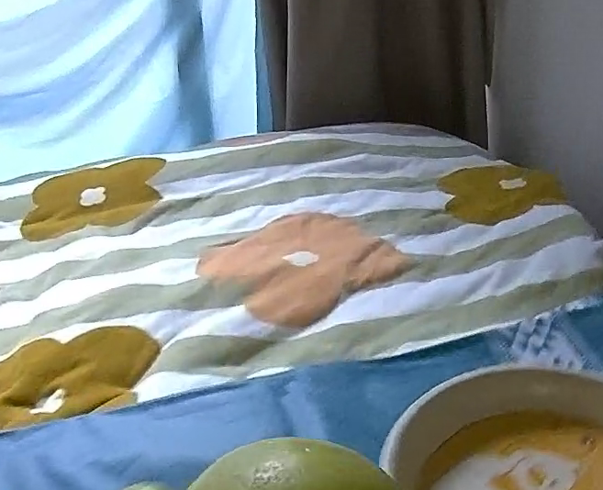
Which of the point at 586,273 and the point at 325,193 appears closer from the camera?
the point at 586,273

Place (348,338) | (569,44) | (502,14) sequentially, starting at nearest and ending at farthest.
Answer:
(348,338), (569,44), (502,14)

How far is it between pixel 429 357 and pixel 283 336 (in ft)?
1.27

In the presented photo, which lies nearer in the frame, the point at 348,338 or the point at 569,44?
the point at 348,338

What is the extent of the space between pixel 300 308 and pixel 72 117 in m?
0.98

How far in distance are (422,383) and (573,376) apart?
10.7cm

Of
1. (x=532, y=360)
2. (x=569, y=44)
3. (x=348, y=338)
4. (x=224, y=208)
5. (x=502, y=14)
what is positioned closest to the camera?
(x=532, y=360)

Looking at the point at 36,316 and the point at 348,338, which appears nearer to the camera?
the point at 348,338

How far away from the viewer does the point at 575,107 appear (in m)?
1.29

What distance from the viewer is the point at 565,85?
130.4 centimetres

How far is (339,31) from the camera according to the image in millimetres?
1517

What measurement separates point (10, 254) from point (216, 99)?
0.76m

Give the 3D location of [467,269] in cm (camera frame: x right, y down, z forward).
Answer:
(23.6, 3.0, 96.0)

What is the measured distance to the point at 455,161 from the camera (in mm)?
1324

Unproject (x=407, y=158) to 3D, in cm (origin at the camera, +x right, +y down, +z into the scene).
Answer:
(20.2, -17.2, 131.7)

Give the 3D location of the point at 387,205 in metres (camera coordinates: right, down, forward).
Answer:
(0.143, -0.069, 1.146)

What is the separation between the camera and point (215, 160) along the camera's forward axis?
4.324ft

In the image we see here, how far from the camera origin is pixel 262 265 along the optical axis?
3.254 feet

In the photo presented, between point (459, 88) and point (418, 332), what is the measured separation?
36.92 inches

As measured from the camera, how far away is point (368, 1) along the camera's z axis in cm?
149.0

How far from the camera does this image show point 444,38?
1.57 m

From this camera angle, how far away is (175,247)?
1.06 metres

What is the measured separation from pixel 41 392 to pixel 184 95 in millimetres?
1045
